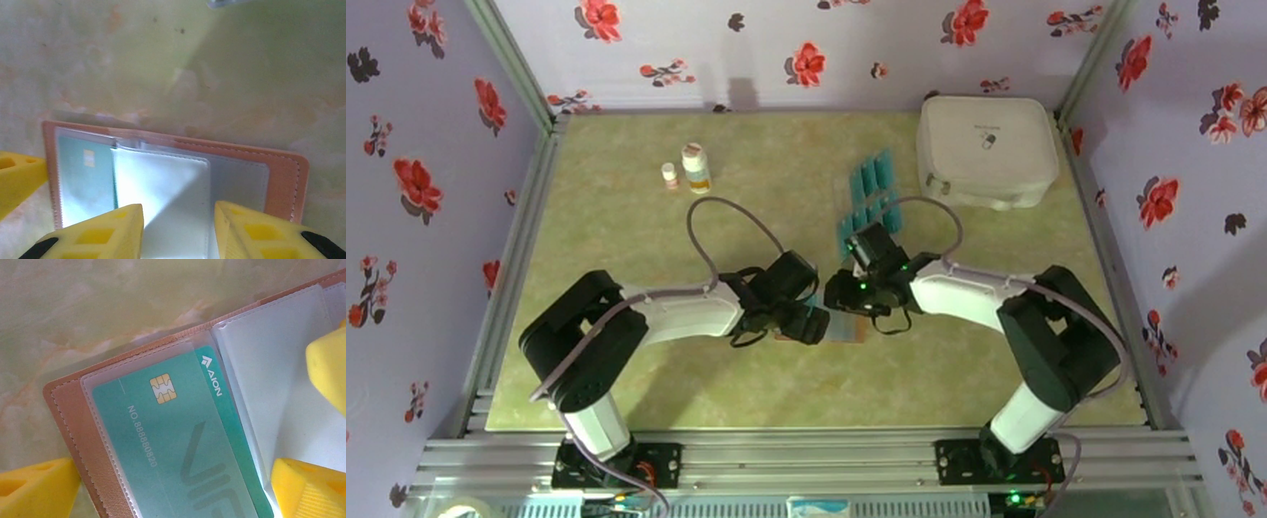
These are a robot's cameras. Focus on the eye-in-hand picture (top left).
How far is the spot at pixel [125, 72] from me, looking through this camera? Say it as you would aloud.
twelve centimetres
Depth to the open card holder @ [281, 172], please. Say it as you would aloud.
nine centimetres
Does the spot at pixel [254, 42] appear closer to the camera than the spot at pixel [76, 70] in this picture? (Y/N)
Y
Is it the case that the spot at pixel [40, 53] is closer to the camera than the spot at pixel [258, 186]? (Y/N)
N
